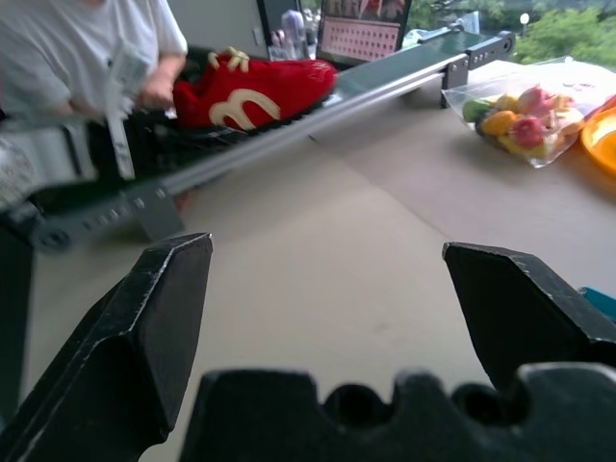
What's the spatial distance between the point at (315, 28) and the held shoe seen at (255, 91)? About 57.6 centimetres apart.
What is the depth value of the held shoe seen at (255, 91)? About 45.8 centimetres from the camera.
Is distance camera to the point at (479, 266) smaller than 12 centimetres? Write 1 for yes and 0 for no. 1
